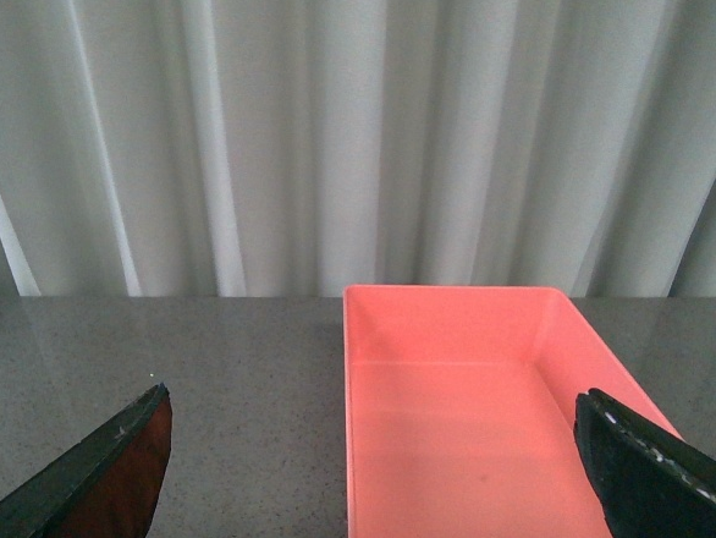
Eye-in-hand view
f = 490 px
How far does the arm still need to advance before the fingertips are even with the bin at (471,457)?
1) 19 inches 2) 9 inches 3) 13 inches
2
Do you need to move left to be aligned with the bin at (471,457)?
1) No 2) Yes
1
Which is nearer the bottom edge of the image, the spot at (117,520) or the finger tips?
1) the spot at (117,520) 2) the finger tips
1
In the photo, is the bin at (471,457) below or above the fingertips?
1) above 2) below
2
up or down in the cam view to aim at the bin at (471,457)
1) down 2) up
1
